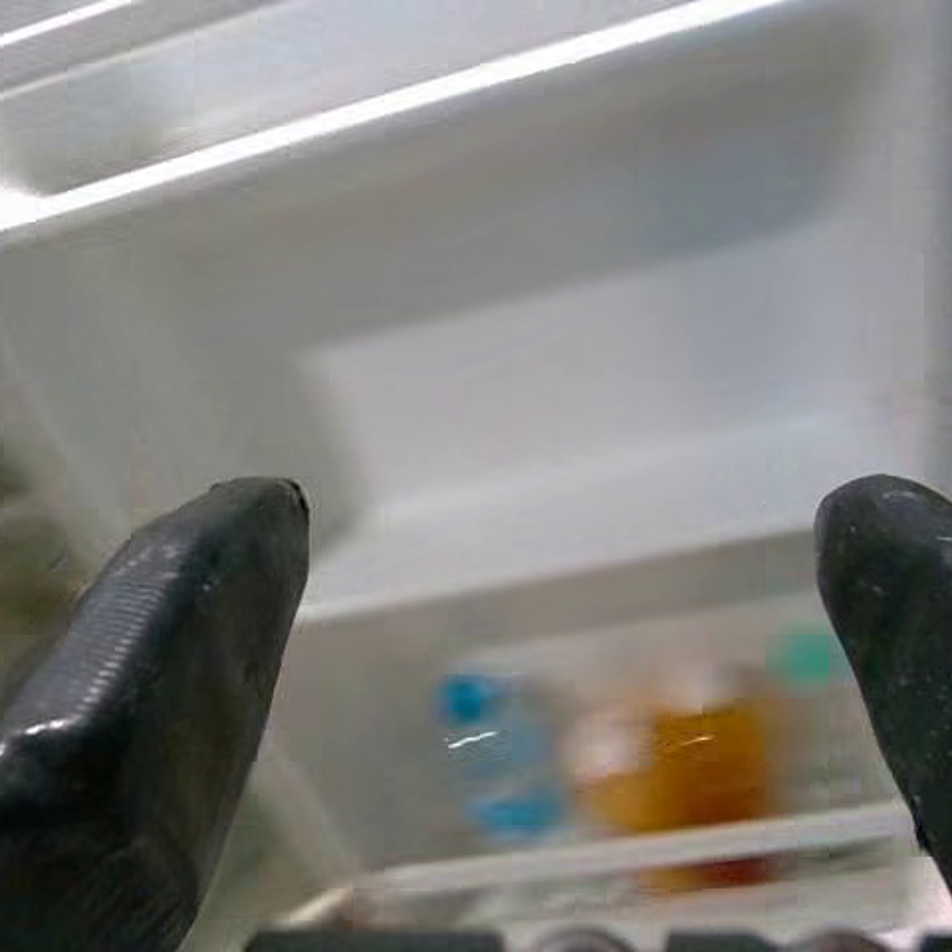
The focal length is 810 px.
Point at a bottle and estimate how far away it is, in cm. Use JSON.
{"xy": [500, 742], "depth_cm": 50.5}
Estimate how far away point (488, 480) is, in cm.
43.2
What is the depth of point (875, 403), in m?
0.355
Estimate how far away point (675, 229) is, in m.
0.349
